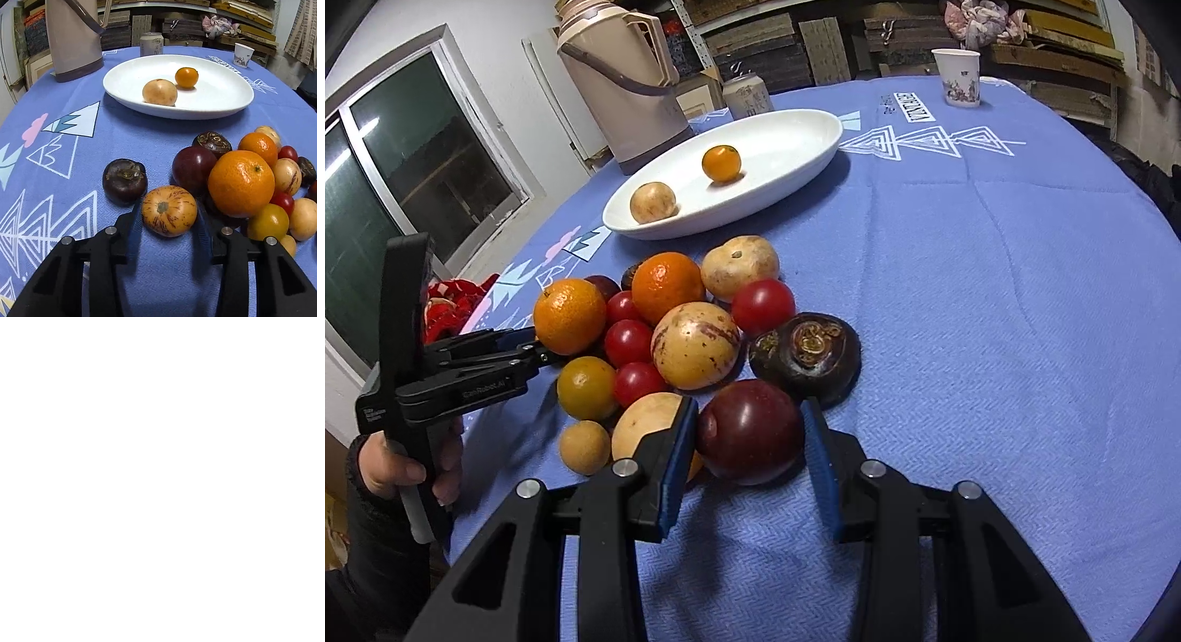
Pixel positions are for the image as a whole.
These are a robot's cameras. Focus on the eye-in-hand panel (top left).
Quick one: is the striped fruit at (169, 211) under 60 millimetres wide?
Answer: Yes
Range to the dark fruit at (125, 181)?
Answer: About 116 millimetres
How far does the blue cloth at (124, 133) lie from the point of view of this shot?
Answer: About 180 millimetres
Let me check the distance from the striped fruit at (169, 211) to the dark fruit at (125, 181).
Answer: About 43 millimetres
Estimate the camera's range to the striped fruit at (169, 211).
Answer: About 99 millimetres
